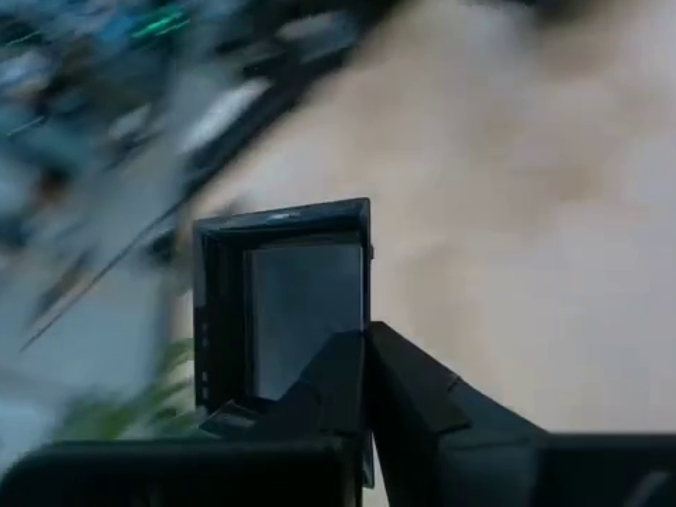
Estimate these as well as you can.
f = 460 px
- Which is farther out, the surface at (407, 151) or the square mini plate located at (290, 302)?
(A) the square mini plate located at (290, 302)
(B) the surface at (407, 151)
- (B)
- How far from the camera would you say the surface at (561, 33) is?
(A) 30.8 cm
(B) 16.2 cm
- (A)
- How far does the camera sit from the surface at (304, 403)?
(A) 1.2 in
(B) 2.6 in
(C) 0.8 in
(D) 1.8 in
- (B)
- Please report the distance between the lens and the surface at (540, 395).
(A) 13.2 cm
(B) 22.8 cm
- (B)
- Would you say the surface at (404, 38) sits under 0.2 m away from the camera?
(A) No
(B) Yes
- (A)
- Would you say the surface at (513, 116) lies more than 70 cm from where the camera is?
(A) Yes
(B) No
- (B)
